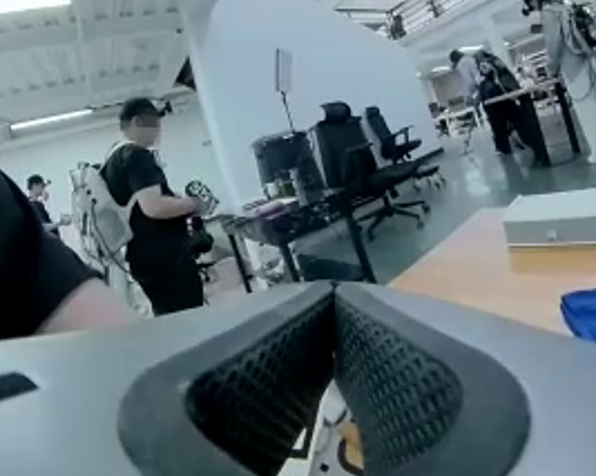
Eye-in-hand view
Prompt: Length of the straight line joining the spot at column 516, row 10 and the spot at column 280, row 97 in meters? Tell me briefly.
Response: It comes to 3.68 metres.

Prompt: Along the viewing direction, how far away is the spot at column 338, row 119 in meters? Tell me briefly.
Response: 2.82 metres, roughly.

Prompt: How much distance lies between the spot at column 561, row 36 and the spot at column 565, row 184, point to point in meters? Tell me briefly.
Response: Just about 1.07 metres.

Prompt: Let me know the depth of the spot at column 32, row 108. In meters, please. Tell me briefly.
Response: Estimated at 3.54 metres.

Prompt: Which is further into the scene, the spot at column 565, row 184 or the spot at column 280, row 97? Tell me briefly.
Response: The farther one is the spot at column 280, row 97.

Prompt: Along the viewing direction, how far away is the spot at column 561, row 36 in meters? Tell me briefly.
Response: Roughly 1.63 metres from the viewpoint.

